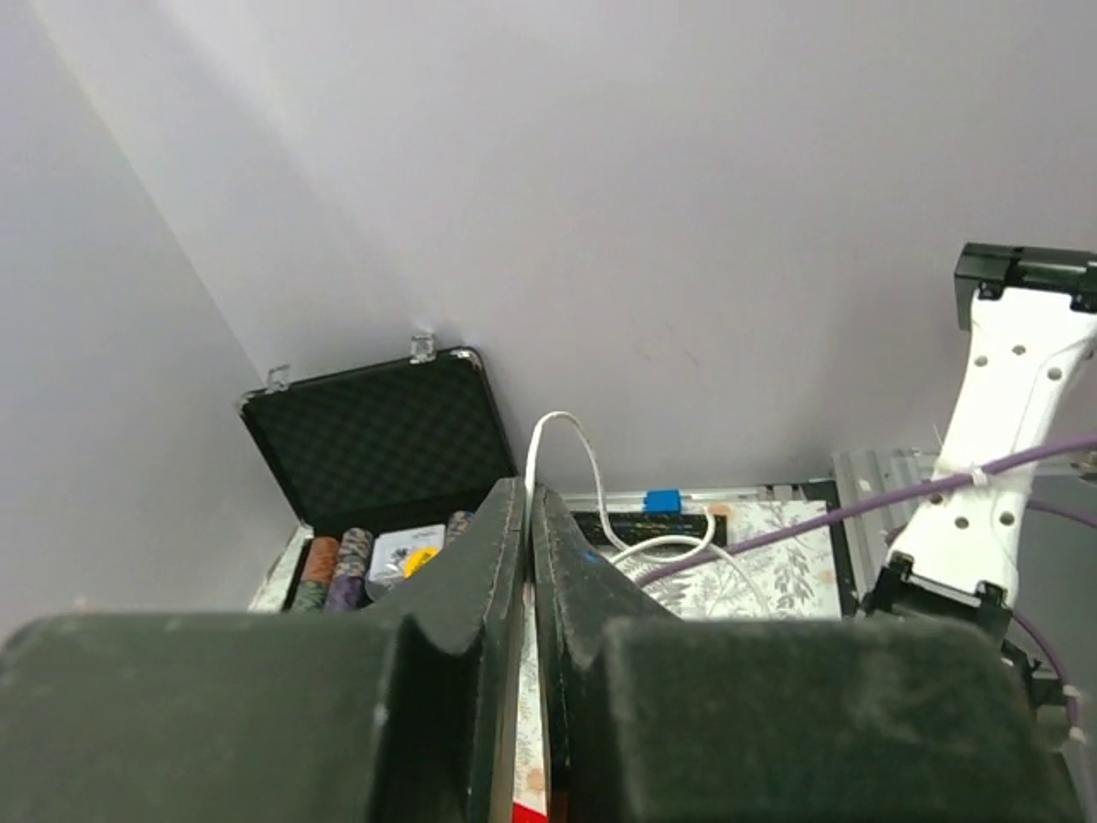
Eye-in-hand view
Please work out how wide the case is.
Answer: 11.8 in.
